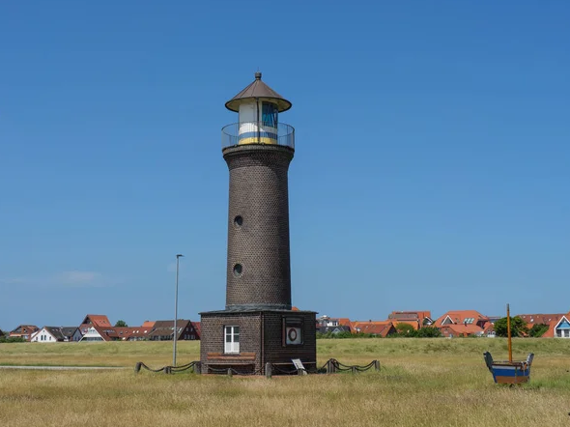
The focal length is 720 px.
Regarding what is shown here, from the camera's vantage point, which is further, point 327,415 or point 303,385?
point 303,385

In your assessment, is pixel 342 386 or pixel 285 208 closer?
pixel 342 386

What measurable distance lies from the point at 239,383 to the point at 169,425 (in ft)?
38.6

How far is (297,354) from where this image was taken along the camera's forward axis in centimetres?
3574

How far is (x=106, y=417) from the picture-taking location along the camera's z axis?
65.4ft

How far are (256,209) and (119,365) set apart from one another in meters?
24.1

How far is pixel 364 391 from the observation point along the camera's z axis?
87.6 feet

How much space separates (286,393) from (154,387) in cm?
583

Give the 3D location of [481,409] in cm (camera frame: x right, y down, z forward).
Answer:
(582, 579, 2126)

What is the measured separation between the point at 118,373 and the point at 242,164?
41.3 feet

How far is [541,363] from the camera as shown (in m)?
51.4

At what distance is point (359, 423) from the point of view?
18.5 m

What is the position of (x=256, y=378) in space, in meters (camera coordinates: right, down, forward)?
(-1.29, 7.47, 32.55)

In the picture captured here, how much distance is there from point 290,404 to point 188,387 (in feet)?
23.6

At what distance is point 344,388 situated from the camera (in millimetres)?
27638

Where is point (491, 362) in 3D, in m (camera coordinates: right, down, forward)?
(8.63, 6.25, 30.06)

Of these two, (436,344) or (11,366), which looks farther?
(436,344)

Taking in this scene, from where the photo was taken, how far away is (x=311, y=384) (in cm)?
2957

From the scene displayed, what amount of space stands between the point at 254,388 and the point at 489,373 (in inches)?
563

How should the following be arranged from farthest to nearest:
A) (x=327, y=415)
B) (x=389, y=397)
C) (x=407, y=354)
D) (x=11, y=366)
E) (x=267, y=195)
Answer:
(x=407, y=354)
(x=11, y=366)
(x=267, y=195)
(x=389, y=397)
(x=327, y=415)

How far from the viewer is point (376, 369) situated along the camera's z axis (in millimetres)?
38221

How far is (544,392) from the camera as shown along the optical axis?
86.5ft

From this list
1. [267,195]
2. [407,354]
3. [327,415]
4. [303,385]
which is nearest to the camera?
[327,415]
